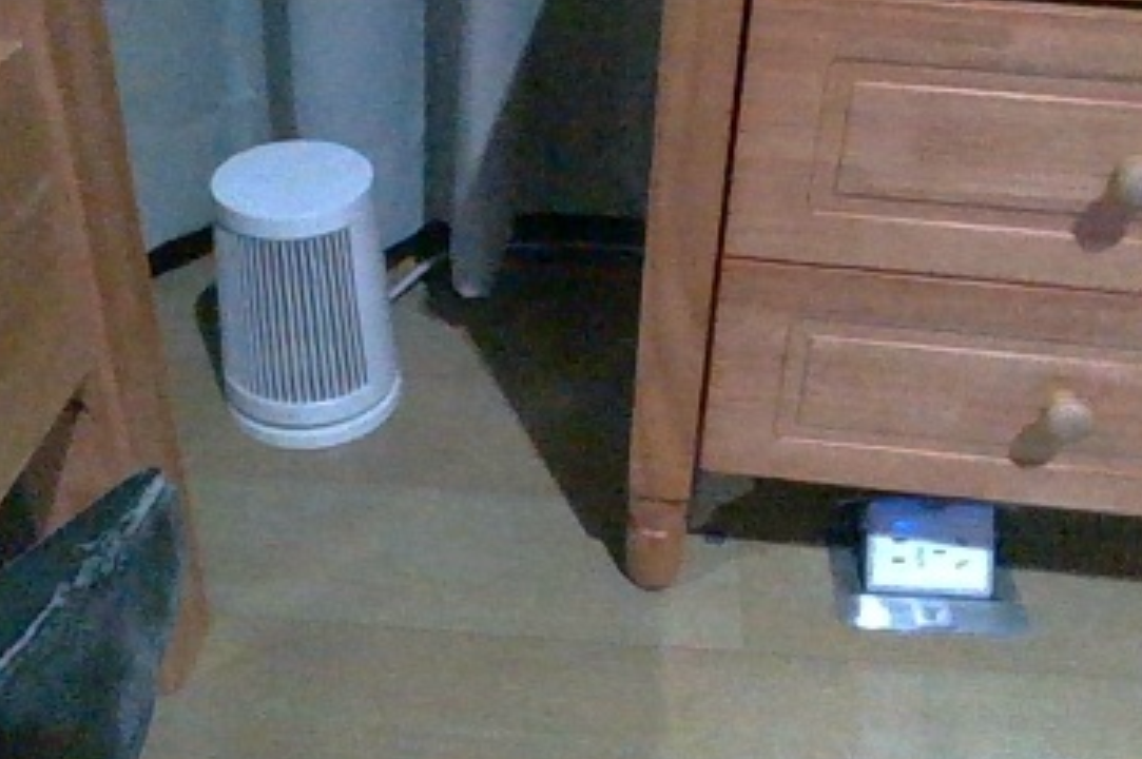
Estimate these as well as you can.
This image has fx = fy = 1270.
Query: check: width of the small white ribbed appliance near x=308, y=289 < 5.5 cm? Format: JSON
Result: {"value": false}
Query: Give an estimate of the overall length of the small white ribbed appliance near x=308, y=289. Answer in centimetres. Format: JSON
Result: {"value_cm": 22.2}
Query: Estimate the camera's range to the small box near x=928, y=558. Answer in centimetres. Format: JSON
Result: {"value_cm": 78.7}
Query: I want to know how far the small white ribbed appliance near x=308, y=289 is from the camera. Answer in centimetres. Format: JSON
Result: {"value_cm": 86.2}
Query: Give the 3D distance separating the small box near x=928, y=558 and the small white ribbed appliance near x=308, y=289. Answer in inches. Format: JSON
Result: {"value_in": 17.4}
